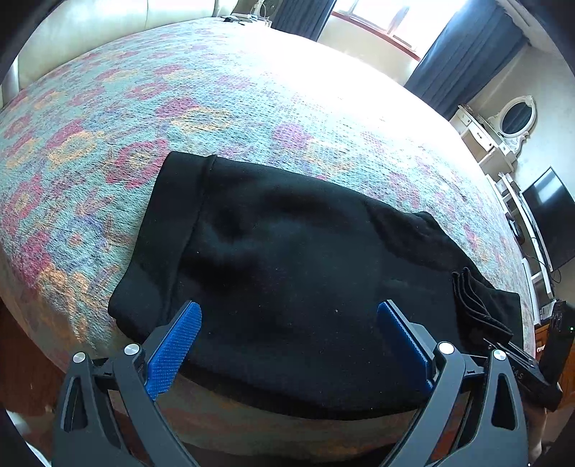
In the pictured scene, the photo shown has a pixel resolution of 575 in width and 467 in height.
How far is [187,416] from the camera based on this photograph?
105 millimetres

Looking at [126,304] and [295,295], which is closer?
[126,304]

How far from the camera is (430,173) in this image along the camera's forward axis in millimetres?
445

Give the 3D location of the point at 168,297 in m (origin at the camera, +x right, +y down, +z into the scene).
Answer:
(-0.076, 0.035, 0.122)

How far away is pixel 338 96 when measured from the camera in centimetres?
47.1

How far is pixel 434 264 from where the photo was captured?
23.5cm

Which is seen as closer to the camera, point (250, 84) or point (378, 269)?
point (378, 269)

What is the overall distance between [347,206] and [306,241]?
0.065m

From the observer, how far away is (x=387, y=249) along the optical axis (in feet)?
0.698

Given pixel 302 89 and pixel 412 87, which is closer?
pixel 302 89

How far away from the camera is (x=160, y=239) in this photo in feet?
0.448

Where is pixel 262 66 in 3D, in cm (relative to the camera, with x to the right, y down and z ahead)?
(-6.8, -45.7, 43.7)

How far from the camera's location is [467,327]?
0.209 metres

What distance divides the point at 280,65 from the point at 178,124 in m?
0.452

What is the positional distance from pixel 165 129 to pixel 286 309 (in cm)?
25.2

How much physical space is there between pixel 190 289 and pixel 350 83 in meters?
0.791

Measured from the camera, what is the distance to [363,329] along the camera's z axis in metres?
0.154

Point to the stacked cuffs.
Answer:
[474,302]

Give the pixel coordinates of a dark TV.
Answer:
(553, 215)
